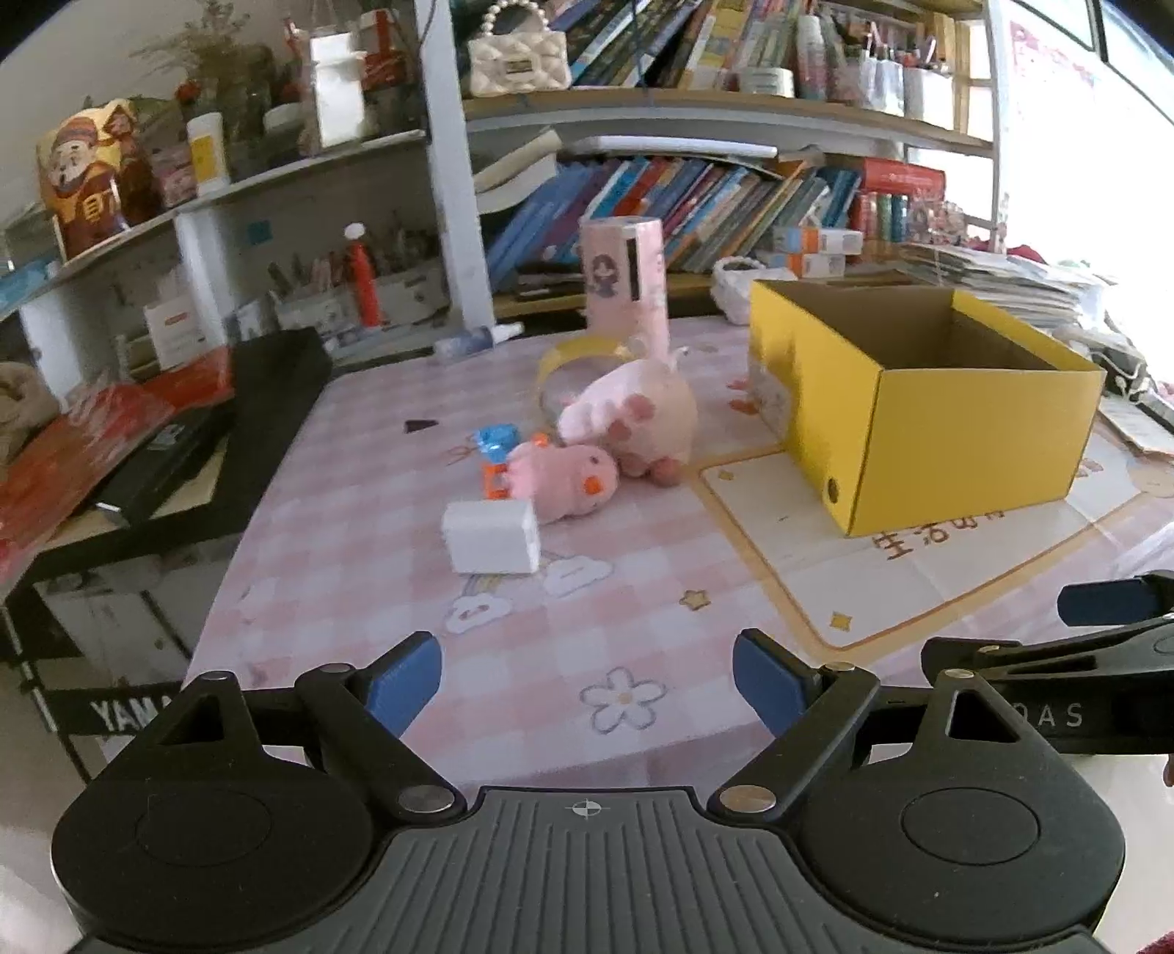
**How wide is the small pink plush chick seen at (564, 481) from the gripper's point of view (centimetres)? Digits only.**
4.7

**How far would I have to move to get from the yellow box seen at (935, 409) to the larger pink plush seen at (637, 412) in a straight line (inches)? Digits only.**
7.6

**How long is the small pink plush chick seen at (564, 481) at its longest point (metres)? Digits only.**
0.072

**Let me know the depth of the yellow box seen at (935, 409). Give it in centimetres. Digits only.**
27.8

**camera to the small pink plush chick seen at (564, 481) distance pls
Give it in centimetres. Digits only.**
35.4

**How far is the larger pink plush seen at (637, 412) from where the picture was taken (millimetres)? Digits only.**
356

